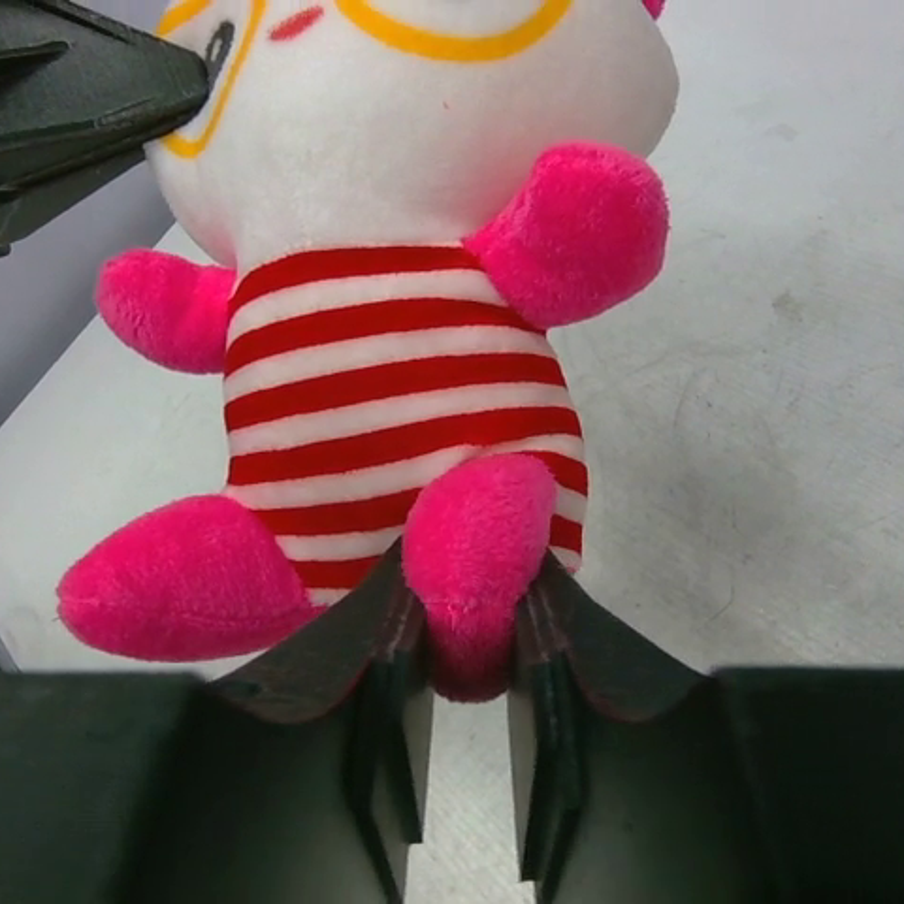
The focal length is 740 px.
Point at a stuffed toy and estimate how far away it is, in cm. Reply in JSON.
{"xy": [415, 189], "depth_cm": 14.5}
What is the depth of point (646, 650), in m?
0.086
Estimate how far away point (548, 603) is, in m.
0.102
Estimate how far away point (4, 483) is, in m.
0.568
